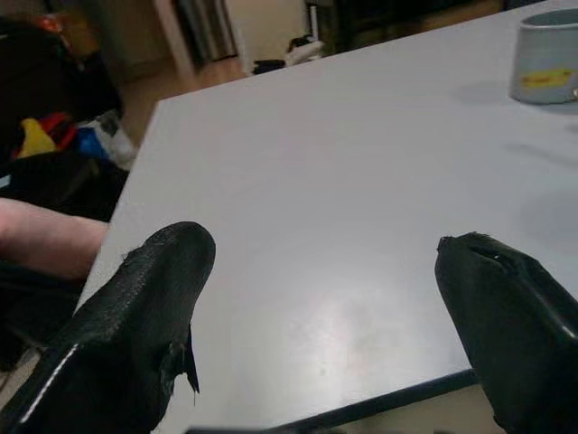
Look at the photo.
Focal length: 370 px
Taking depth into account, pixel (254, 166) and pixel (433, 392) are 29.1 cm apart.
The real-world distance between pixel (292, 272) and pixel (91, 329) is approximately 21.3 cm.
From the camera's viewpoint, the closer of pixel (465, 238) and pixel (200, 191) is pixel (465, 238).
Ranking pixel (292, 272) and pixel (433, 392) by depth, the farther comes out as pixel (292, 272).
Behind pixel (259, 409), at a greater camera distance, sits pixel (254, 166), by 22.0 cm.
The actual distance between pixel (259, 409) and pixel (200, 191) is close to 25.3 cm.
The range from the camera to pixel (91, 329) is 5.9 cm.
